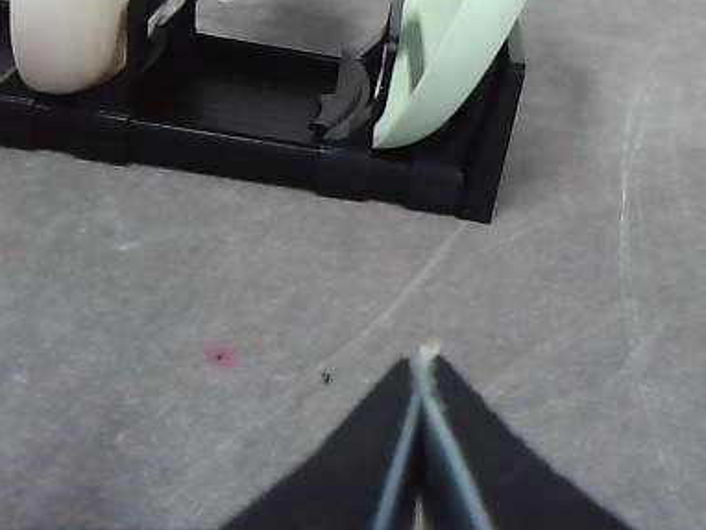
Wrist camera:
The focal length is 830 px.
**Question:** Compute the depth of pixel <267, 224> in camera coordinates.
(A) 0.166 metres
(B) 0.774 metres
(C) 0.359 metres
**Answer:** C

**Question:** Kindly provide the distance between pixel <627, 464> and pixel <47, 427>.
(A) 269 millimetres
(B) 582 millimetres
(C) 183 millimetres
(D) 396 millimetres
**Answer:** C

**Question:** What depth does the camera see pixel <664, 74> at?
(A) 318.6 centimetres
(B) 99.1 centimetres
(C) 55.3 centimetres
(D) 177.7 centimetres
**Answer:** C

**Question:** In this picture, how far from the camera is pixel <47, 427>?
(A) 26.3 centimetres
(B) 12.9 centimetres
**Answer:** A

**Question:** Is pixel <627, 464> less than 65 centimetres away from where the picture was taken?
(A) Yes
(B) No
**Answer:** A

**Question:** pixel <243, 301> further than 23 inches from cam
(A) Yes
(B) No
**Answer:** B

